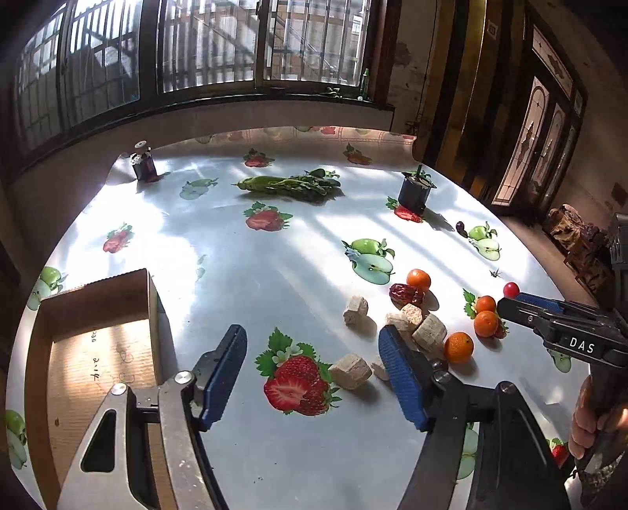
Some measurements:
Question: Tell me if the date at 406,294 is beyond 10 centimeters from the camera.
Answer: Yep.

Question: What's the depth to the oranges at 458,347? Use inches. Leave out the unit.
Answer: 8.2

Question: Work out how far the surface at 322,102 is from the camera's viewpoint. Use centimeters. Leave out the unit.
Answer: 104.0

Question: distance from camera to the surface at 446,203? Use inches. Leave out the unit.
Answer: 18.8

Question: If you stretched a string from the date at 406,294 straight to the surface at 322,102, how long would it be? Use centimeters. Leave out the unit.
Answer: 116.7

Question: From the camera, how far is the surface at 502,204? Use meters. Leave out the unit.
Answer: 2.156

